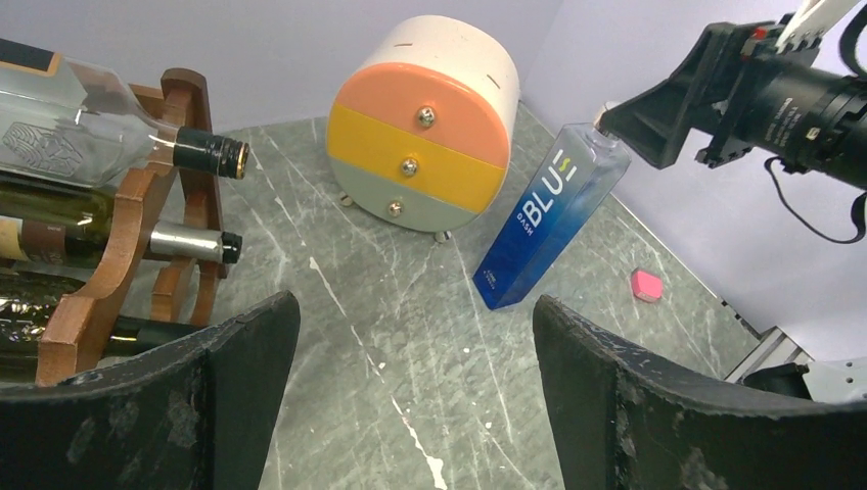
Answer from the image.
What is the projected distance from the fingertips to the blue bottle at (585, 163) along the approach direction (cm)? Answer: 25.4 centimetres
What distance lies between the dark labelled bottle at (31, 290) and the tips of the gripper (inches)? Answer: 11.8 inches
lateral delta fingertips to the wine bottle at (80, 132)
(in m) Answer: 0.213 metres to the left
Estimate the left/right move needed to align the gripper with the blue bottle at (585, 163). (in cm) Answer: 15.2 centimetres to the right
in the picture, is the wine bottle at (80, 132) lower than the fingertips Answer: no
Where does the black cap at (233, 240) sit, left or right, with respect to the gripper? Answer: left
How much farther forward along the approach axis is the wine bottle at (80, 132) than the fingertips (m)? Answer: 0.143 metres
